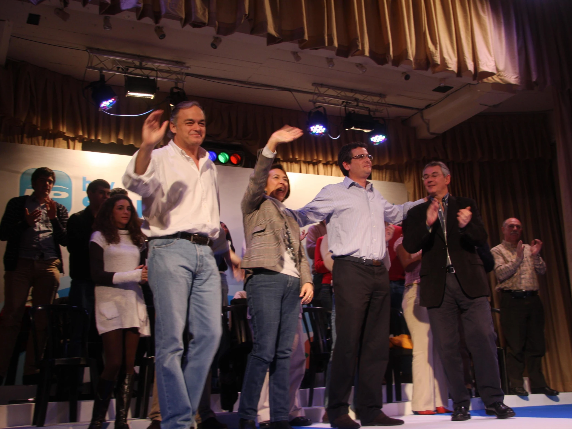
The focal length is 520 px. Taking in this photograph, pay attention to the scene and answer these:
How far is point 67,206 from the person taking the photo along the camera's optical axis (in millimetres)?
5811

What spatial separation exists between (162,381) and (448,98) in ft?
19.9

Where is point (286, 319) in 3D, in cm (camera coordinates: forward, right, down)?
(267, 0, 54)

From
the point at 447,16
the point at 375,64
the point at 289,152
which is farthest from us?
the point at 289,152

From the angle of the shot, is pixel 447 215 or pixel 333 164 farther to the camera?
pixel 333 164

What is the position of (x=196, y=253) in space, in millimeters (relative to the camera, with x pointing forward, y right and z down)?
(2278, -391, 172)

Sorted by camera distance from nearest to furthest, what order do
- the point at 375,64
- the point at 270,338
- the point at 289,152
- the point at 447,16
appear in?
the point at 270,338 → the point at 447,16 → the point at 375,64 → the point at 289,152

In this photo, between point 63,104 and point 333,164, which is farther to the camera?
point 333,164

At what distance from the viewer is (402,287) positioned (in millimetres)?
4725

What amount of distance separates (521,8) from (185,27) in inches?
135

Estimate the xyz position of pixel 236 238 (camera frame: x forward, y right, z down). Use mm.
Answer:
(6435, -608, 300)

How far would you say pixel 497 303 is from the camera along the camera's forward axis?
7215mm

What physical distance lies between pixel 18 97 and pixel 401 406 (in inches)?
197

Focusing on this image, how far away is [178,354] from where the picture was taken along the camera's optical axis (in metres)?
2.14

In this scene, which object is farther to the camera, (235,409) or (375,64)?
(375,64)

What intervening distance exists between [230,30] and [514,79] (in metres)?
2.85

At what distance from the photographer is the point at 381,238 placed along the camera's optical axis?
9.95 feet

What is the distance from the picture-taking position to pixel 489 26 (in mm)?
4996

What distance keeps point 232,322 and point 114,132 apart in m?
3.44

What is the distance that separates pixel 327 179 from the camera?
7160 mm

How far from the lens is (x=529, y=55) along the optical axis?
16.8 feet

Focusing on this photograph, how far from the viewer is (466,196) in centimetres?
769

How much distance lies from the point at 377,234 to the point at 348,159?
572mm
